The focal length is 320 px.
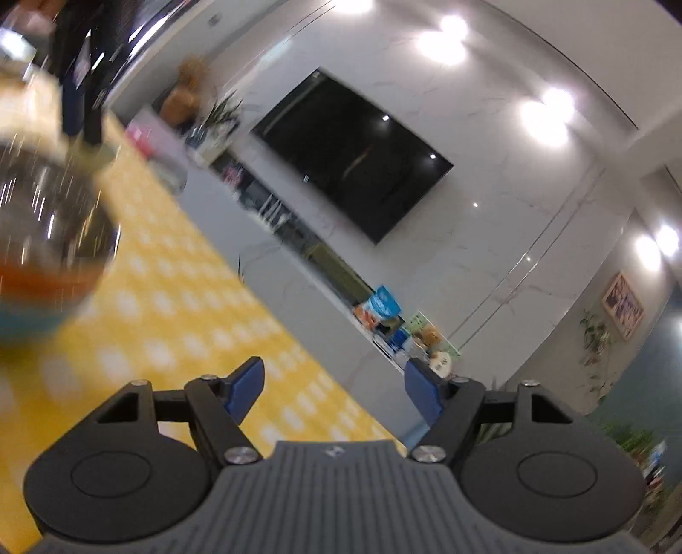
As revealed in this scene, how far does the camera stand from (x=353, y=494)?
45 mm

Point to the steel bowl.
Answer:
[47, 239]

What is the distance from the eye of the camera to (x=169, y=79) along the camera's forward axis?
2039 mm

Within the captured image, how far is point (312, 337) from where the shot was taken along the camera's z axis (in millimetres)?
1655

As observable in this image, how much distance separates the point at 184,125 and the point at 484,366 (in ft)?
9.054

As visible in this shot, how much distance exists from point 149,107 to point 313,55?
1378 millimetres

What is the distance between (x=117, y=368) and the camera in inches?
7.57

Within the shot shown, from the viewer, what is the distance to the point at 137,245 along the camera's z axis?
346 mm

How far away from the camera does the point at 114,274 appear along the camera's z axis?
0.884ft

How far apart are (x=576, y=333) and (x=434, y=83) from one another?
190.4 centimetres

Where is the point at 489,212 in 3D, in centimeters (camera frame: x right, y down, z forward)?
(92.0, -45.1, 172.5)

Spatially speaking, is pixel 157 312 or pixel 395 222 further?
pixel 395 222

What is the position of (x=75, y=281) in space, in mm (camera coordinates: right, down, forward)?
(-131, -3, 121)

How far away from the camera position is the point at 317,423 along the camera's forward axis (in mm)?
367

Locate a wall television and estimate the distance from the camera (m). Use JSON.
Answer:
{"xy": [354, 154], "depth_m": 1.796}

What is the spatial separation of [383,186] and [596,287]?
156.8 cm

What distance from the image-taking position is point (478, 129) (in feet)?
5.667

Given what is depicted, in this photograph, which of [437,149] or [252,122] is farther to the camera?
[252,122]

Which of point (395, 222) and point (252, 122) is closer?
point (395, 222)
